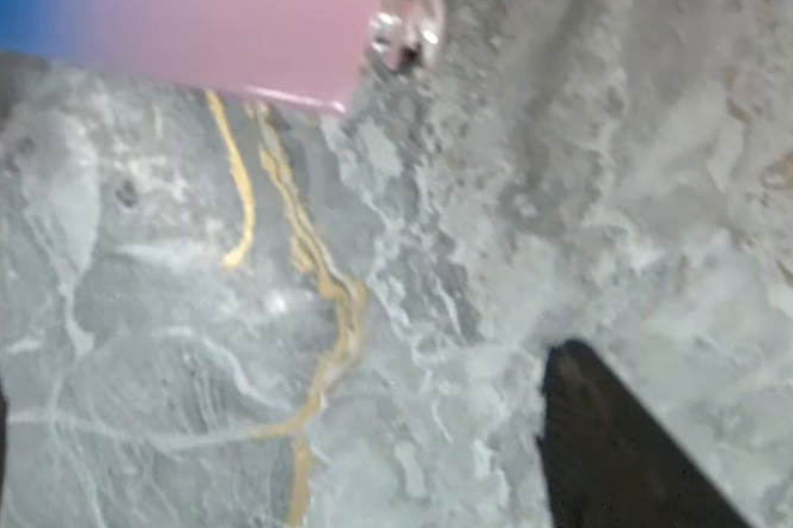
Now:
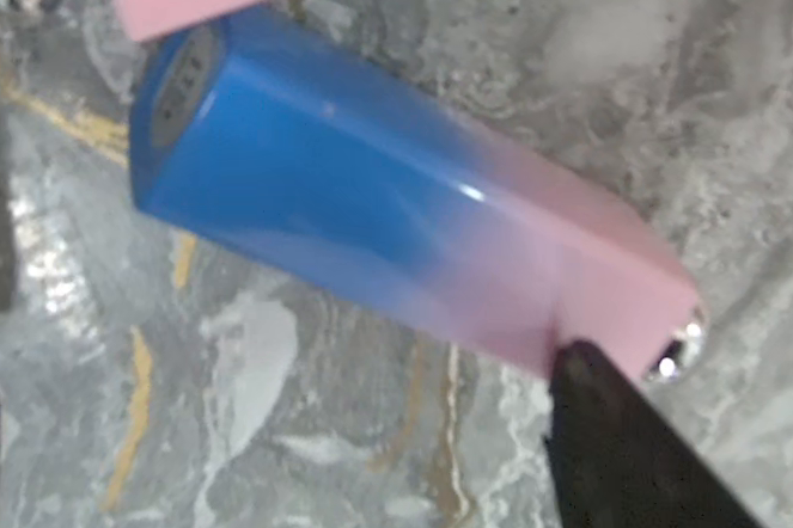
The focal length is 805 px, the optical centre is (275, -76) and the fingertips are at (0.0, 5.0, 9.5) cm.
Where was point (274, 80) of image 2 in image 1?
out of view
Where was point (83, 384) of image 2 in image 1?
out of view
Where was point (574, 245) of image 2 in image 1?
out of view
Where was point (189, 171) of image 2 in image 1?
out of view
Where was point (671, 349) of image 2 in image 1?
[408, 52]
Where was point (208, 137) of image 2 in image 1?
out of view
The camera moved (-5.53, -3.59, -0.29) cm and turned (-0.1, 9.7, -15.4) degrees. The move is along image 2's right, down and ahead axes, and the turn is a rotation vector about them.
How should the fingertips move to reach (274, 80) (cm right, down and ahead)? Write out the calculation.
Same point in image 1: out of view, so can't triangulate
Depth by eye ≈ 7.7 cm
Right of the camera = (x - centre x) * depth / focal length = (274 - 275) * 7.7 / 805 = 0.0 cm
Down from the camera = (y - centre y) * depth / focal length = (80 - (-76)) * 7.7 / 805 = 1.5 cm
From the fingertips = (right, down, depth) - fingertips = (0.0, 1.5, 7.7) - (0.0, 5.0, 9.5) = (0.0, -3.5, -1.8) cm
Is that point where the fingertips would close? no
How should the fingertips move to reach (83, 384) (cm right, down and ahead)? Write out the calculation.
Same point in image 1: out of view, so can't triangulate
Depth by eye ≈ 10.8 cm
Right of the camera ≈ -2.6 cm
Down from the camera ≈ 5.8 cm
From the fingertips = (right, down, depth) - fingertips = (-2.6, 5.8, 10.8) - (0.0, 5.0, 9.5) = (-2.6, 0.8, 1.3) cm
Is that point where the fingertips would close? maybe
